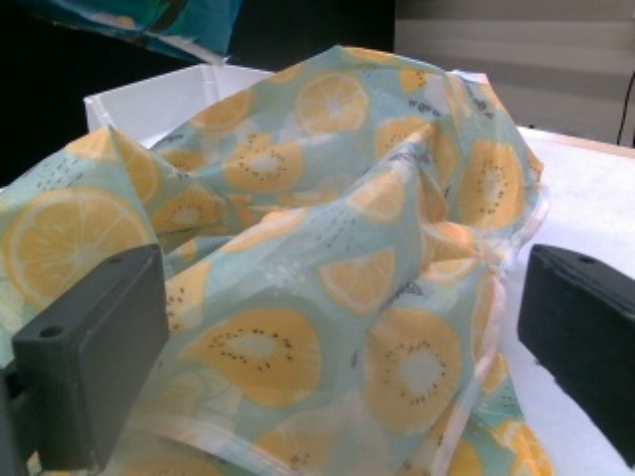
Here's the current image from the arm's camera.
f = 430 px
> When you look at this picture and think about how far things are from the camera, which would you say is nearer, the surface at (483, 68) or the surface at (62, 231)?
the surface at (62, 231)
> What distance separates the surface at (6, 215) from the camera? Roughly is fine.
0.11 metres
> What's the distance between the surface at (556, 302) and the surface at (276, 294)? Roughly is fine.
0.06 metres
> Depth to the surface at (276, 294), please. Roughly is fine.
0.10 metres
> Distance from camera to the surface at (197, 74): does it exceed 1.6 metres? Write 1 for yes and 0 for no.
0
